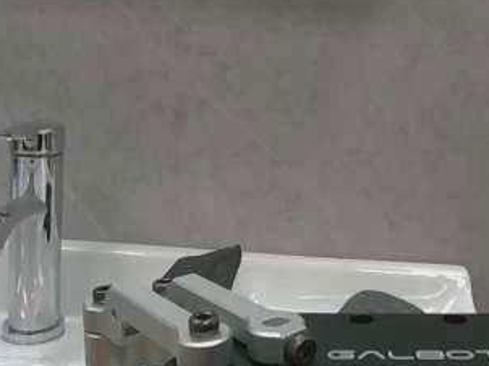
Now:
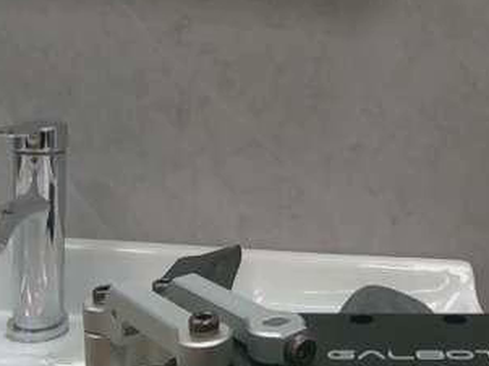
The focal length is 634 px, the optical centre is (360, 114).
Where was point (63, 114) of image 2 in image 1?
[61, 115]
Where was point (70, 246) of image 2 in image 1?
[67, 248]
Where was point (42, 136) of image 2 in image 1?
[40, 139]
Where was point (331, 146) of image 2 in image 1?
[329, 150]
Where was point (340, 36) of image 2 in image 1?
[339, 39]
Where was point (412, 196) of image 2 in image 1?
[409, 200]
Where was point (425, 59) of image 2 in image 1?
[423, 63]
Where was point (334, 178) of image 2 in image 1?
[331, 182]
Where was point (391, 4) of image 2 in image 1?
[390, 7]
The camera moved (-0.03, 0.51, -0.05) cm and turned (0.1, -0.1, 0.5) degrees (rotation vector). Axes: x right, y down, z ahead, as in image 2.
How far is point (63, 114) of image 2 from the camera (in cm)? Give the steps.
In image 1: (61, 115)
Lens distortion: small
Without the rotation = (61, 115) rotated by (-0.1, 0.1, -0.5) degrees = (62, 119)
Parallax in y = 119 − 114 = 5 px, too small to triangulate
Depth ≈ 62.4 cm
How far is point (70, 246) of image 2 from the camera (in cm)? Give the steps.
In image 1: (67, 248)
Lens distortion: small
Without the rotation = (67, 248) rotated by (-0.1, 0.1, -0.5) degrees = (69, 252)
Parallax in y = 252 − 246 = 6 px, too small to triangulate
Depth ≈ 61.3 cm
